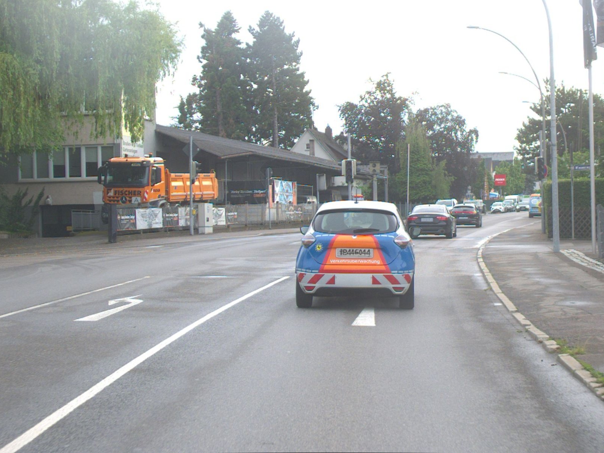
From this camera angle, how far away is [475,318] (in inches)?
648

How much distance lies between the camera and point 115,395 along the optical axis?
9.81 m

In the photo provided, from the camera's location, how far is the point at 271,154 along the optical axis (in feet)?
255

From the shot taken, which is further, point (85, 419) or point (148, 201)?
point (148, 201)

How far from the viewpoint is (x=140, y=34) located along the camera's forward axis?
48252mm

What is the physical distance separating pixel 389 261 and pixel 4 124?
32800 mm

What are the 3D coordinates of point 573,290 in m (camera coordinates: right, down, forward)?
(4.25, 1.00, 20.12)

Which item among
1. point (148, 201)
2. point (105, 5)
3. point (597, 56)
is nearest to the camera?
point (597, 56)

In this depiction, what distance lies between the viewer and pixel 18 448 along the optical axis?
7.73 m

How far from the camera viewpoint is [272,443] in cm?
801

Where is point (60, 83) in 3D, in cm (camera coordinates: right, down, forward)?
(-874, -514, 4699)

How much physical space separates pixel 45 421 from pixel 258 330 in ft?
20.3

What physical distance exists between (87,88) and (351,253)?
1302 inches

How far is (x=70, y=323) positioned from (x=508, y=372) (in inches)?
233

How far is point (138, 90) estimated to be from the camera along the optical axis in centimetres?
4992

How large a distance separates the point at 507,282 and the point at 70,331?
1034 cm

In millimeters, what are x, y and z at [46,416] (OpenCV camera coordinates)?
(-1740, 1289, 8855)

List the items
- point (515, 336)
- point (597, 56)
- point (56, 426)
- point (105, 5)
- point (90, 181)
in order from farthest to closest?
point (90, 181)
point (105, 5)
point (597, 56)
point (515, 336)
point (56, 426)

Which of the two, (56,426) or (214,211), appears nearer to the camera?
(56,426)

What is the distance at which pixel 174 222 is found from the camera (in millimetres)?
57141

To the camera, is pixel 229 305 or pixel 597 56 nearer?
pixel 229 305

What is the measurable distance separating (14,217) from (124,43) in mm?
17057

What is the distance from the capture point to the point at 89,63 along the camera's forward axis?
4888 cm
